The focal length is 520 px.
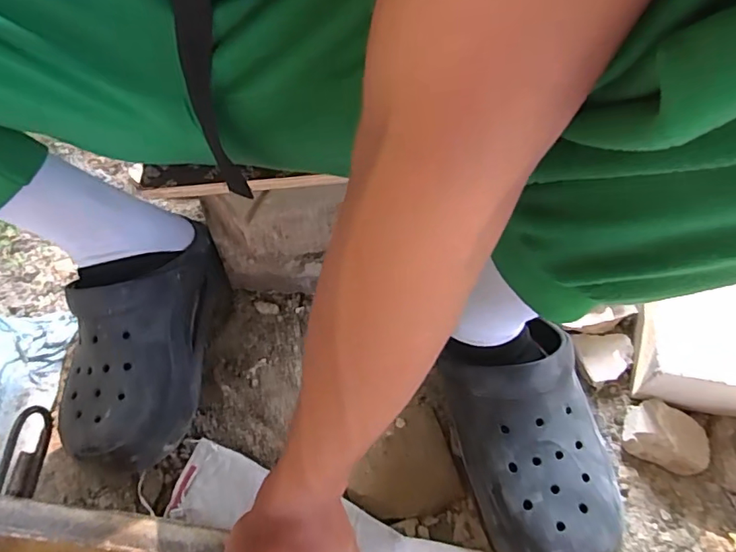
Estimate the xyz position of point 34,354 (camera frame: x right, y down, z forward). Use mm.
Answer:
(-347, 81, 538)

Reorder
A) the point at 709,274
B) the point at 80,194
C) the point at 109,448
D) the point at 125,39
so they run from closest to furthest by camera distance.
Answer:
the point at 709,274
the point at 125,39
the point at 109,448
the point at 80,194

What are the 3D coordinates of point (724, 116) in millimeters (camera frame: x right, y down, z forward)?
(94, -42, 137)

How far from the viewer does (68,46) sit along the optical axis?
0.328 m

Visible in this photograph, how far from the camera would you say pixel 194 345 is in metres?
0.506

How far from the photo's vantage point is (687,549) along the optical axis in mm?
428

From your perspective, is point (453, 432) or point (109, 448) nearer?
point (109, 448)

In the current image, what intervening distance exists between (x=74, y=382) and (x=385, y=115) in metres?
0.420

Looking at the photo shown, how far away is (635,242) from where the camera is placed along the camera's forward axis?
227 mm

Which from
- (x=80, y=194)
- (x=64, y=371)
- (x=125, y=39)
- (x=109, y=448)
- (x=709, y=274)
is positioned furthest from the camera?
(x=64, y=371)

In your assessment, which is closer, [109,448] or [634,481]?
[109,448]

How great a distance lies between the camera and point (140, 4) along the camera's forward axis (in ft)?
1.028

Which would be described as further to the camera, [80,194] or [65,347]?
[65,347]

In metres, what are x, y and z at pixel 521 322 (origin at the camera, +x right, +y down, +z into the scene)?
(0.121, 0.037, 0.411)

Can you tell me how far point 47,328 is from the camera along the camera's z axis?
55.5 cm

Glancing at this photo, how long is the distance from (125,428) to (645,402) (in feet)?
1.487

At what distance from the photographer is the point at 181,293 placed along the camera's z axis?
49.9cm

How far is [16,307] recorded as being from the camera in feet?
1.861

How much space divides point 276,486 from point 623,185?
0.791 ft

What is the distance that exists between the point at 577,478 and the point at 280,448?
0.264 meters

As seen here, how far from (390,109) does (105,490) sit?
471mm

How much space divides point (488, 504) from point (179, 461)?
0.281 m

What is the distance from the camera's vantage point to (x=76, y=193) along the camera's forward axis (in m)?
0.454
